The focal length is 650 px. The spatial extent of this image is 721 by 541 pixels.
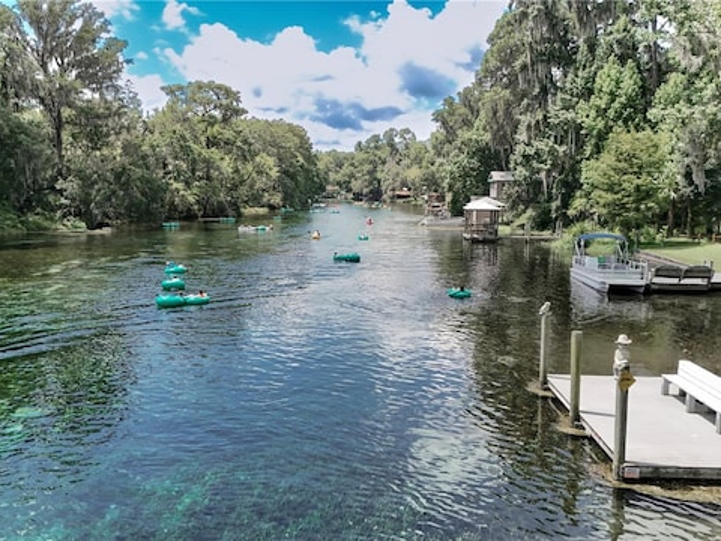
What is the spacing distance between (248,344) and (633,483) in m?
14.1

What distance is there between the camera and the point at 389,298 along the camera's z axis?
104 feet

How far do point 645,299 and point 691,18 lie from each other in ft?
53.6

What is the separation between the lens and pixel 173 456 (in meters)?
13.5

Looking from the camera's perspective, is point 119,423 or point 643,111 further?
point 643,111

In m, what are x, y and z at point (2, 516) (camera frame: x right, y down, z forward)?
(-6.08, 4.17, 11.04)

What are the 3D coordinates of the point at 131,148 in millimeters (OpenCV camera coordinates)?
(-27540, -14713, 78077)

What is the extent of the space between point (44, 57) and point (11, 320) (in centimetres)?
5670

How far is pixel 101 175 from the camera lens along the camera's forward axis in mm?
72401

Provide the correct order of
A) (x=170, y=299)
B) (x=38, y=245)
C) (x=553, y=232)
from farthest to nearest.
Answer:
(x=553, y=232) > (x=38, y=245) > (x=170, y=299)

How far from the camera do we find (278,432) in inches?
582

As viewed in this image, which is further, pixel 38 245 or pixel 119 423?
pixel 38 245

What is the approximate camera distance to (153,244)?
2268 inches

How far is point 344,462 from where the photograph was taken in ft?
43.3

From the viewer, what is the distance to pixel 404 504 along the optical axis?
1142cm

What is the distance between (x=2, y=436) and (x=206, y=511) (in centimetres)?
617

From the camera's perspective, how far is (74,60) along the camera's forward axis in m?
73.6

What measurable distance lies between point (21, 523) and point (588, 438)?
1100 cm

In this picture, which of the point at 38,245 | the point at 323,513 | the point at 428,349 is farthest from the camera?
the point at 38,245

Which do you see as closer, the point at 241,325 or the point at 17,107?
the point at 241,325

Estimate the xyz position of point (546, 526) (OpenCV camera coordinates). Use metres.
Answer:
(3.04, 4.20, 10.57)

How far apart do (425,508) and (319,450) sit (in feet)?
10.6

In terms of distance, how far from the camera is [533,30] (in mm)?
61849
